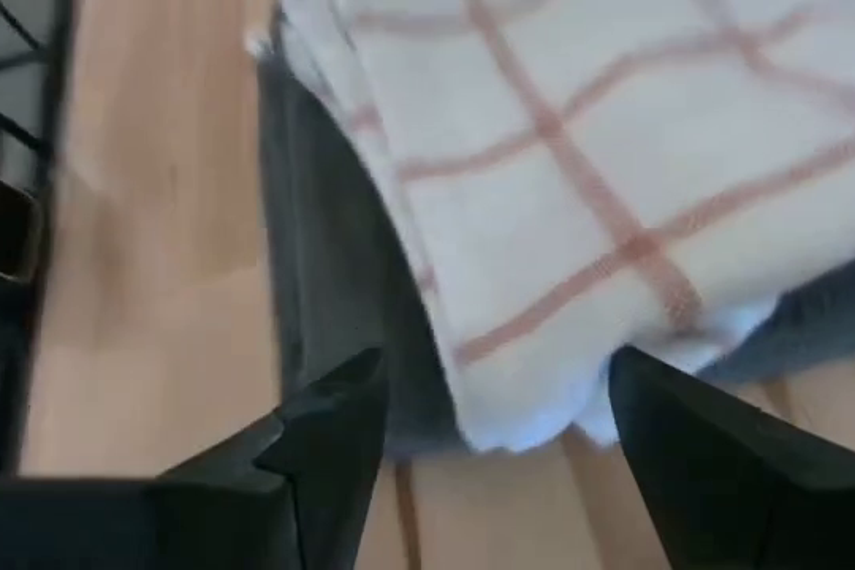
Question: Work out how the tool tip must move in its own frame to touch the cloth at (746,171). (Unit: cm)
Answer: 7.4 cm to the right, 3.5 cm up and 5.7 cm forward.

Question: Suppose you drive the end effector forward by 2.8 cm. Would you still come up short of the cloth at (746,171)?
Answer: Yes

